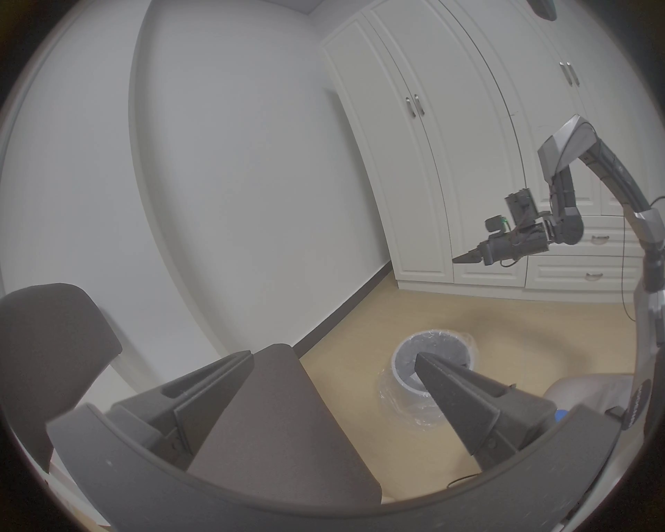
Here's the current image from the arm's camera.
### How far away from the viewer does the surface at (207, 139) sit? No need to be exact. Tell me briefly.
Somewhere near 57 cm.

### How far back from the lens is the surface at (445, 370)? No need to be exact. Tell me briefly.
About 6 cm.

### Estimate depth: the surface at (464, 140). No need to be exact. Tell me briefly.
Depth: 57 cm.

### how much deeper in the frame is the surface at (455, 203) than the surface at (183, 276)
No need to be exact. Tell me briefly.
The surface at (455, 203) is farther by 18 cm.

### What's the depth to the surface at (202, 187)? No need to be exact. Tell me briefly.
Its depth is about 59 cm.

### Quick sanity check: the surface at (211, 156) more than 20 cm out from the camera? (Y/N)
Y

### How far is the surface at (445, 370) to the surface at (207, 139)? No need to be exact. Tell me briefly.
Approximately 98 cm.

